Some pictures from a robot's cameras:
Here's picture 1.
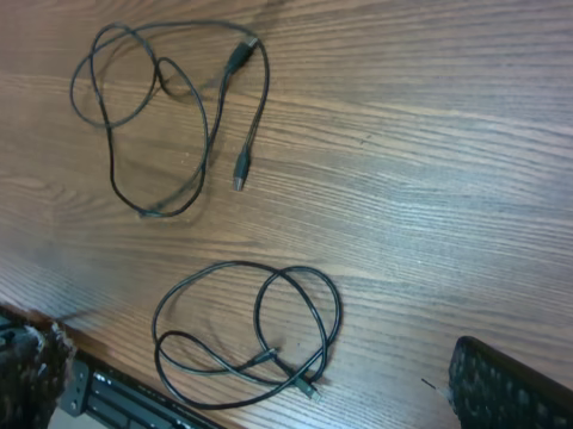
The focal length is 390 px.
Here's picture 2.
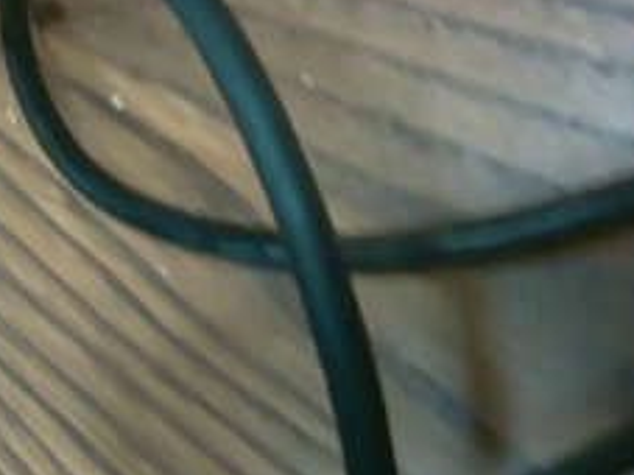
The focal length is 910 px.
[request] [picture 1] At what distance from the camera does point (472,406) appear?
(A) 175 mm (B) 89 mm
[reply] B
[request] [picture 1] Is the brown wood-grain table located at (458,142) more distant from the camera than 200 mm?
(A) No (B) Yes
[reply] B
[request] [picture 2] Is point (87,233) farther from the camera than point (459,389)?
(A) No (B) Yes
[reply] B
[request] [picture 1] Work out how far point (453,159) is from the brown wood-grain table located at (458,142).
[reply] 16 mm
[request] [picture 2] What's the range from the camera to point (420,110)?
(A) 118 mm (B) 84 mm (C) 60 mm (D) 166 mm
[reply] A
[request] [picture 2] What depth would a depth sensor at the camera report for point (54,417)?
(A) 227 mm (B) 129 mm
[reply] B
